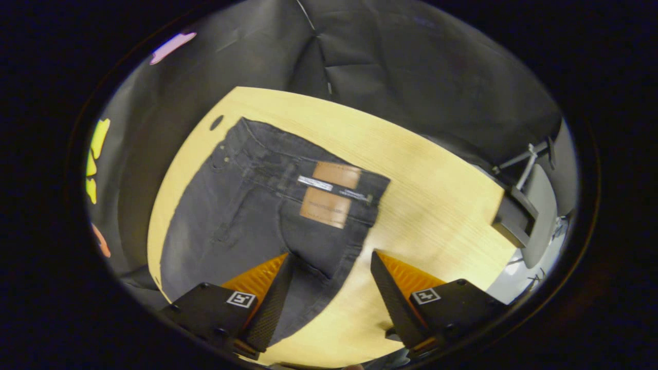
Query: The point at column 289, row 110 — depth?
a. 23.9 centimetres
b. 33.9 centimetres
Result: a.
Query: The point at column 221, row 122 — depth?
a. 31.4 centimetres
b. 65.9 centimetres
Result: a.
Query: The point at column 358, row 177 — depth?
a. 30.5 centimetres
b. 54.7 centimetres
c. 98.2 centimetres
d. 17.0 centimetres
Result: d.
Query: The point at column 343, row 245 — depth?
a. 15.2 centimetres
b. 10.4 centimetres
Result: a.
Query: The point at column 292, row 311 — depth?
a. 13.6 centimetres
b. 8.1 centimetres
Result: a.
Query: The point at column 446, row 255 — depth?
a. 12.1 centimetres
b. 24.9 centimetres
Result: a.
